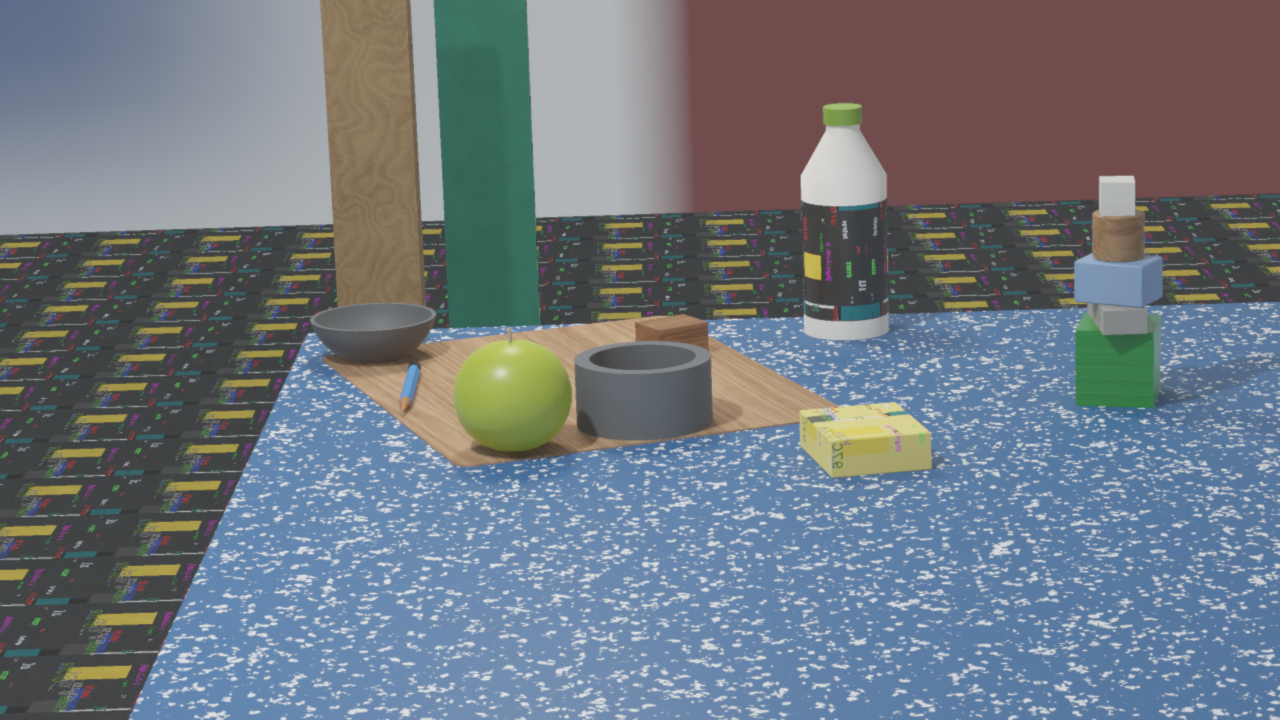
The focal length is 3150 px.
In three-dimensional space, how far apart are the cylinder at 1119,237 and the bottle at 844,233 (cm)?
29 centimeters.

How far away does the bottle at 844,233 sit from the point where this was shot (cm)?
245 centimeters.

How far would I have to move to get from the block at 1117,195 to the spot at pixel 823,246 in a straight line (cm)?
30 centimeters.

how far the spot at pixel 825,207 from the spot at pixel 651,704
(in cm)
84 centimeters.

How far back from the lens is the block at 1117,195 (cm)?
223 centimeters.

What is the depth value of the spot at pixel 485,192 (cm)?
531 centimeters.

